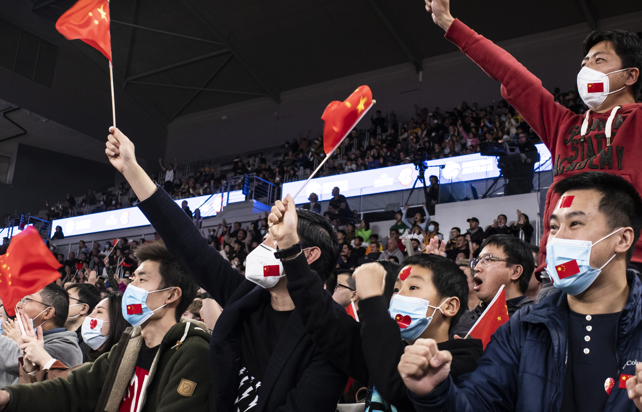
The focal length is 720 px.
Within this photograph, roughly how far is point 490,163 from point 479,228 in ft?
5.06

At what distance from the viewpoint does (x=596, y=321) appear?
1.81m

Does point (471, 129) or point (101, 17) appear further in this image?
point (471, 129)

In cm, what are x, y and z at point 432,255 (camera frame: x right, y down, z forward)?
(37, 17, 240)

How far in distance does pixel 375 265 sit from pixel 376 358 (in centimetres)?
27

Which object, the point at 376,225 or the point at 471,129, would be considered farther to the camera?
the point at 471,129

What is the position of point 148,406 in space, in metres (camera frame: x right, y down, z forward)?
(-0.65, 0.75, 2.66)

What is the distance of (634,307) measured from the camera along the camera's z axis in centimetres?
175

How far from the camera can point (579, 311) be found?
1861 mm

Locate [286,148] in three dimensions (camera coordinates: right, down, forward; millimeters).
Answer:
(-1038, -1707, 21200)

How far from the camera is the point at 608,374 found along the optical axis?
1.72 meters

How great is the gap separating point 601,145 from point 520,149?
8.98 m

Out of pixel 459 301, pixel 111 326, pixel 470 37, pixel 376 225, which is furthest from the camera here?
pixel 376 225

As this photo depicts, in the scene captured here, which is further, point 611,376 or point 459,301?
point 459,301

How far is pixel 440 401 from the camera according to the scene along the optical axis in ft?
5.32

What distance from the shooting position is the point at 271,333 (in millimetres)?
2420

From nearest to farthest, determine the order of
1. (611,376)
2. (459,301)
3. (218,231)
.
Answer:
(611,376) < (459,301) < (218,231)

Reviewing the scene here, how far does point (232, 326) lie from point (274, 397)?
0.94 ft

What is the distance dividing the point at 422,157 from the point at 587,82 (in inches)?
471

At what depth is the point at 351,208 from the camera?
44.5 ft

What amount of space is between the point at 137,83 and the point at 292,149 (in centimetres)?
585

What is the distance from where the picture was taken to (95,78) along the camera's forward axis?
75.1 feet

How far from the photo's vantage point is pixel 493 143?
12.6m
